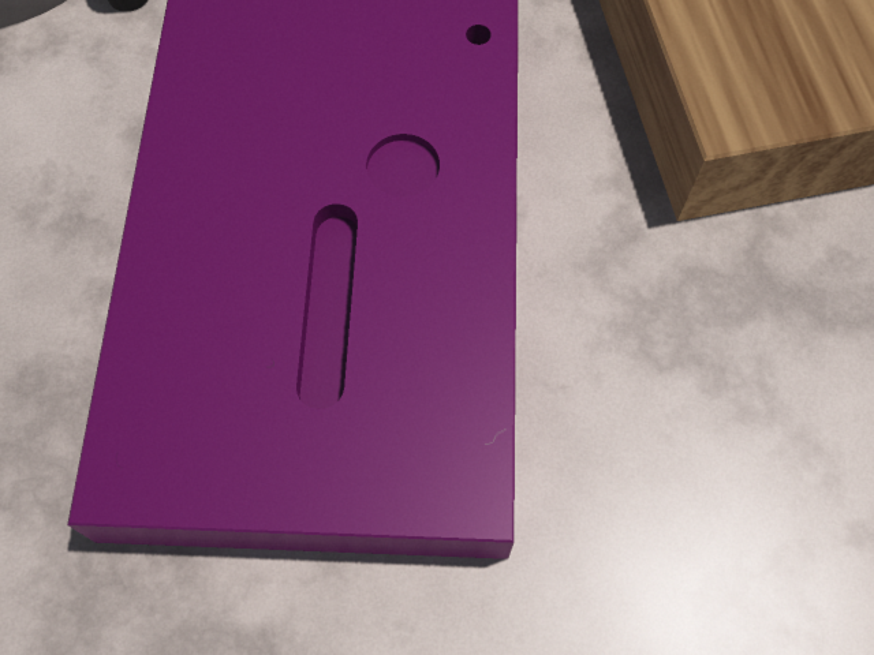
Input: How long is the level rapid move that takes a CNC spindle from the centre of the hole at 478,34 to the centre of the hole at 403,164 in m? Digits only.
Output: 0.048
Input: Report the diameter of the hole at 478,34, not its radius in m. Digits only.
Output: 0.007
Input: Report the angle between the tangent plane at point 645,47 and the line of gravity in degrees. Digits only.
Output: 0
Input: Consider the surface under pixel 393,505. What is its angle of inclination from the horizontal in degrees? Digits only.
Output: 0
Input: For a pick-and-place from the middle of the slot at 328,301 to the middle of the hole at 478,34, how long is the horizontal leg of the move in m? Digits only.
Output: 0.092
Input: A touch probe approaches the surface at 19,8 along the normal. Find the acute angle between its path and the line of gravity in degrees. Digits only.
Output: 83
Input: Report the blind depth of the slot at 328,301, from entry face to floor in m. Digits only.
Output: 0.007
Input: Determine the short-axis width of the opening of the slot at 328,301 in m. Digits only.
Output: 0.012
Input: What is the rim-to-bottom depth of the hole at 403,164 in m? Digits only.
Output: 0.003
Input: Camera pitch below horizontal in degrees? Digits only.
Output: 66
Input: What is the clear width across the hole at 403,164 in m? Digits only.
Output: 0.020
